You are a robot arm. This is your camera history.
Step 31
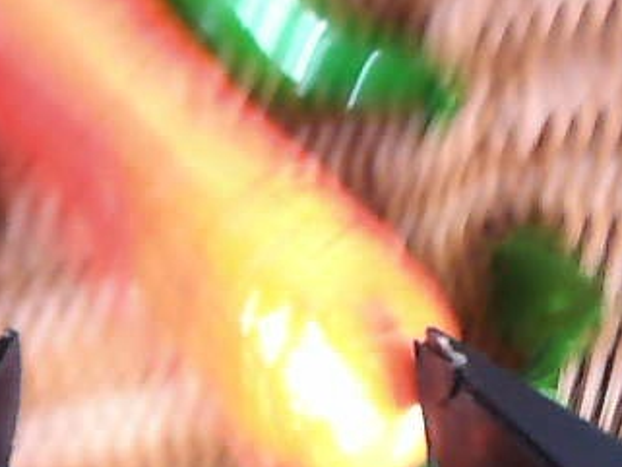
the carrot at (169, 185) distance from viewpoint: 133 mm
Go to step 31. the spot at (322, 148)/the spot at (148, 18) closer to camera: the spot at (148, 18)
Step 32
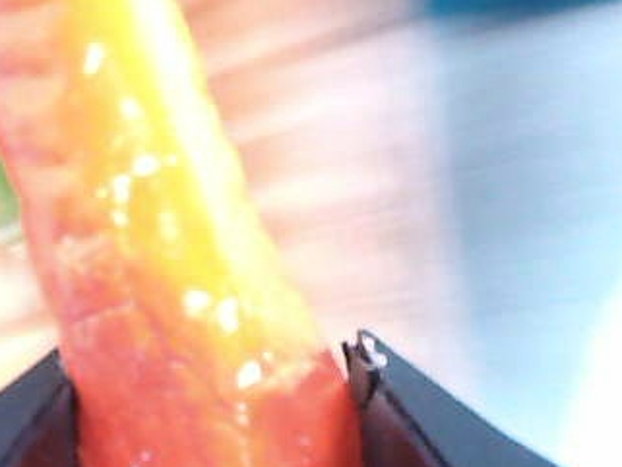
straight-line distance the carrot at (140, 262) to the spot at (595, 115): 319 mm
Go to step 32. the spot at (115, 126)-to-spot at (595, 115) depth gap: 280 mm
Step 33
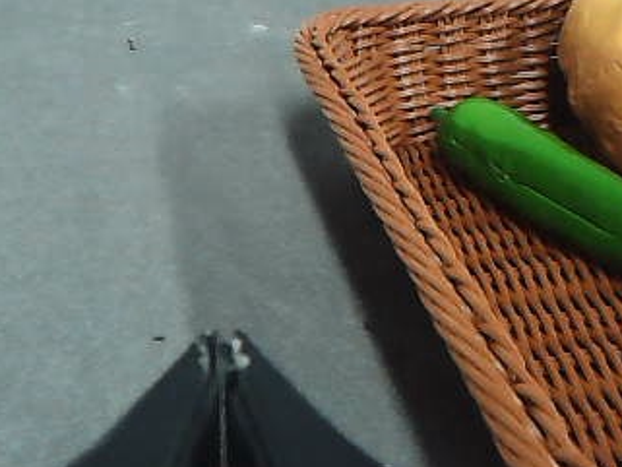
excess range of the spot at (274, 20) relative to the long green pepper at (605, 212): 215 mm
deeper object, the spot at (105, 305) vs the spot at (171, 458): the spot at (105, 305)
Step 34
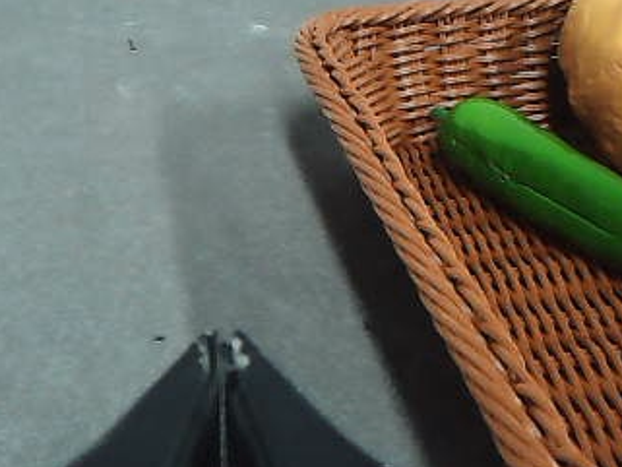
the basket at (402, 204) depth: 263 mm
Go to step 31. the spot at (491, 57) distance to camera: 183 mm
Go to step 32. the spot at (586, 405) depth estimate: 377 mm
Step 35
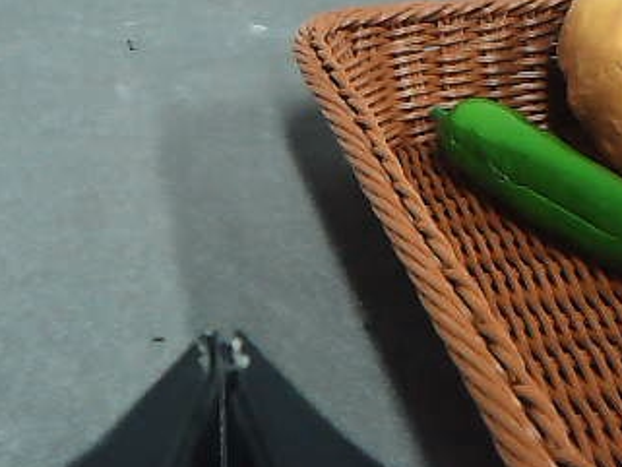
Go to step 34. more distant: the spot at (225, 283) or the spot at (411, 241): the spot at (225, 283)
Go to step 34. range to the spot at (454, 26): 392 mm
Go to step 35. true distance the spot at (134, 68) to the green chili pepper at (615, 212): 267 mm
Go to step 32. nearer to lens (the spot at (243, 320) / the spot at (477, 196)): the spot at (243, 320)
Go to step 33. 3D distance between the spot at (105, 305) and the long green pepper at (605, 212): 179 mm
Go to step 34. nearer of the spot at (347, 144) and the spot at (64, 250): the spot at (347, 144)
